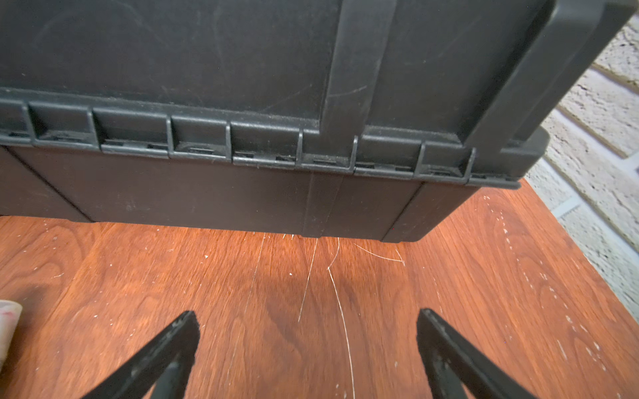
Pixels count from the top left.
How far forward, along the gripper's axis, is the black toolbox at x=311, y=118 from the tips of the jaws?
1.5 in in the pointing direction.
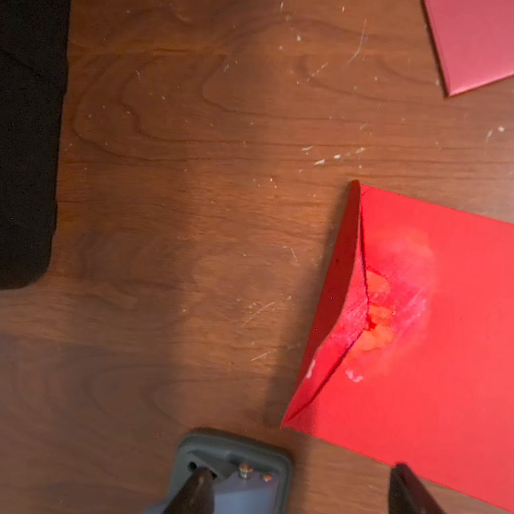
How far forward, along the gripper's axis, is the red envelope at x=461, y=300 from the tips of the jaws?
3.8 in in the pointing direction.
